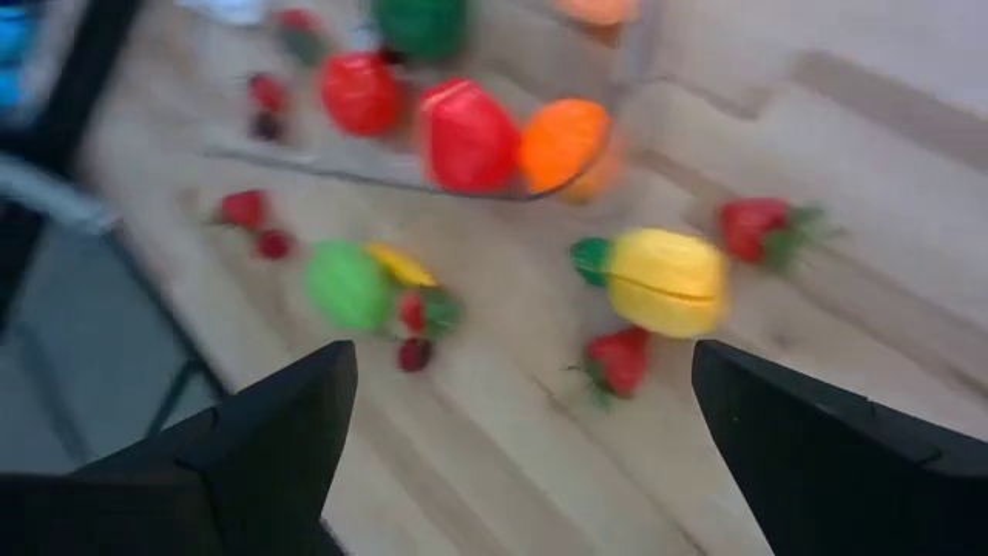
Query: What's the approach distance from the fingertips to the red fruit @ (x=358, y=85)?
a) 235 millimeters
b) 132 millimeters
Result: a
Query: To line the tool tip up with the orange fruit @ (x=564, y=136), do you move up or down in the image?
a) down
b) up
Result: b
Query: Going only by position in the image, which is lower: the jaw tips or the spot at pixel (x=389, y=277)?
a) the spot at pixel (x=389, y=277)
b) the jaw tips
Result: b
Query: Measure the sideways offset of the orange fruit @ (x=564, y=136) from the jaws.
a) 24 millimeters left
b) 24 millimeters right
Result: b
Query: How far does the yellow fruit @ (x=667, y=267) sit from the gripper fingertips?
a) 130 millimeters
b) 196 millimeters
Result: a
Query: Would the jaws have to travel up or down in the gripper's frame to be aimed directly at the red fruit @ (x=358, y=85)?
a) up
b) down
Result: a
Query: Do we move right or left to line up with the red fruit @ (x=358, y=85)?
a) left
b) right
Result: a
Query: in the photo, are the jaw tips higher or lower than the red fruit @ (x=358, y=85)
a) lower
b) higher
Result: a
